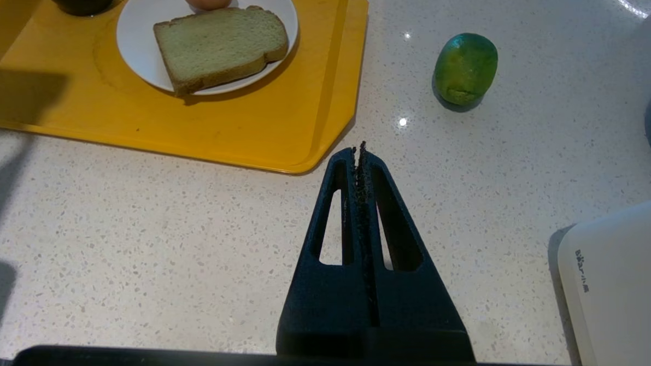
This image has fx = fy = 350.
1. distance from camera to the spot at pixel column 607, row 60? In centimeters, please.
It's about 42.2 cm away.
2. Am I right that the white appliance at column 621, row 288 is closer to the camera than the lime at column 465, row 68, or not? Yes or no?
Yes.
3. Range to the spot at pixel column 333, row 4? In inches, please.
Somewhere near 16.7 in.
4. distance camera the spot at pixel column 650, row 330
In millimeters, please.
The spot at pixel column 650, row 330 sits about 223 mm away.
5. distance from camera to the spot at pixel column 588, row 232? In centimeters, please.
Looks like 26.9 cm.
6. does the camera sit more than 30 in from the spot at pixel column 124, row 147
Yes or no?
No.
